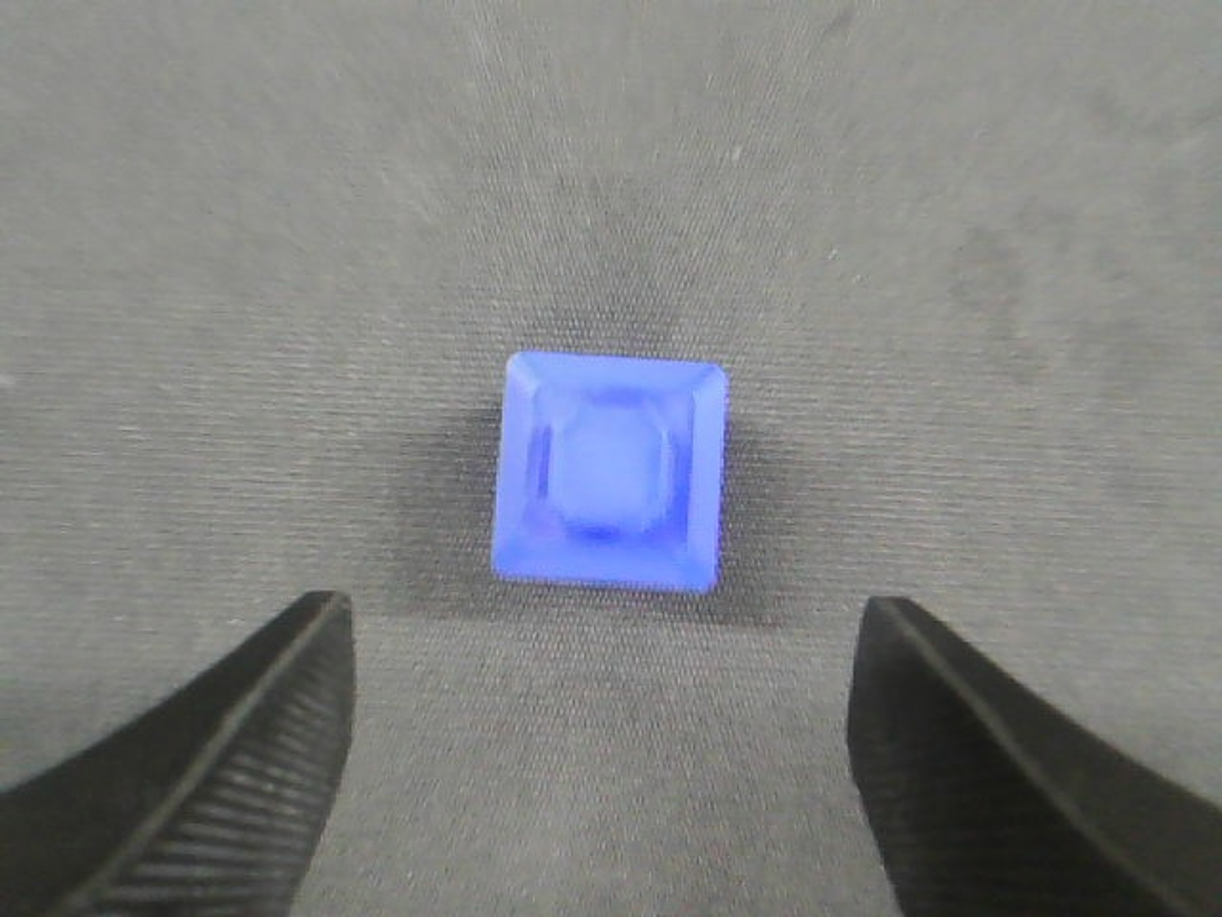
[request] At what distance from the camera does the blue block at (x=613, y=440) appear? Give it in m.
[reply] 0.178
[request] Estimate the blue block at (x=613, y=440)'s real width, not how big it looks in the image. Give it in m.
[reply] 0.047
